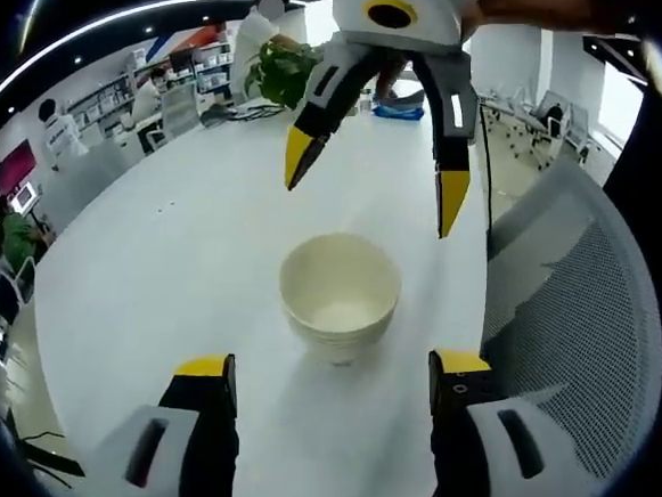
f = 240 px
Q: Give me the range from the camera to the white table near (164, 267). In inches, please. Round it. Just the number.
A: 13
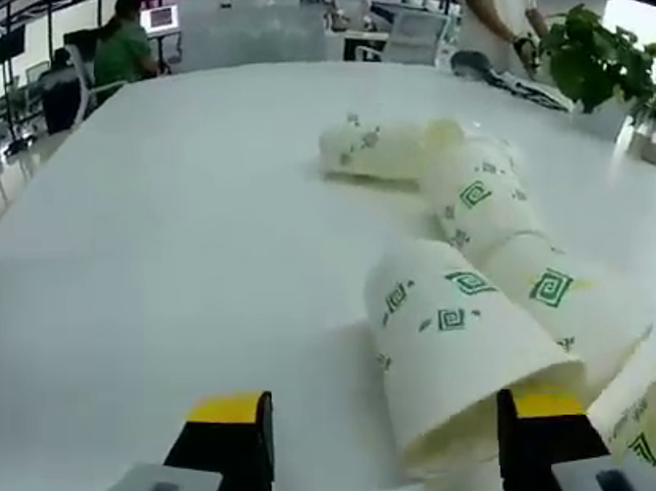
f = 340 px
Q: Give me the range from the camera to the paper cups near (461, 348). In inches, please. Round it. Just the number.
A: 3
